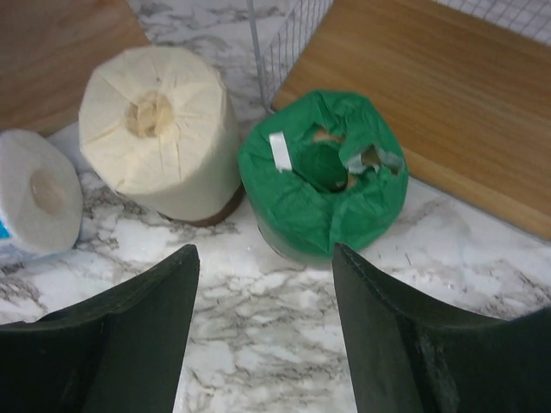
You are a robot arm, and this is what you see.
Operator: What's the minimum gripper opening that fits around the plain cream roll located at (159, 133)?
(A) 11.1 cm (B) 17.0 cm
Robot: (A) 11.1 cm
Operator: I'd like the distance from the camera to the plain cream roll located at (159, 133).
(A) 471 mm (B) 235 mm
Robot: (B) 235 mm
